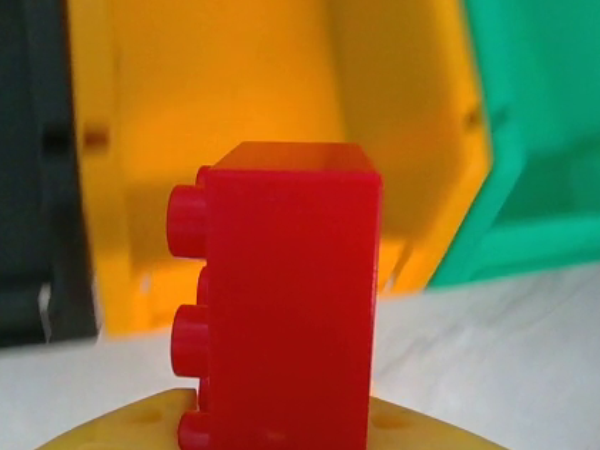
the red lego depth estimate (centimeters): 6.2
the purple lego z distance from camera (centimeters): No purple lego in view
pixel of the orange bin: <234, 29>
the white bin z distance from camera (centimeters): Not in this picture
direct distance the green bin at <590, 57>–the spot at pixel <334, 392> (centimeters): 26.6
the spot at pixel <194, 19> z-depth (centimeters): 22.8
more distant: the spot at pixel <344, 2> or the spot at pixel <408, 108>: spot at pixel <344, 2>
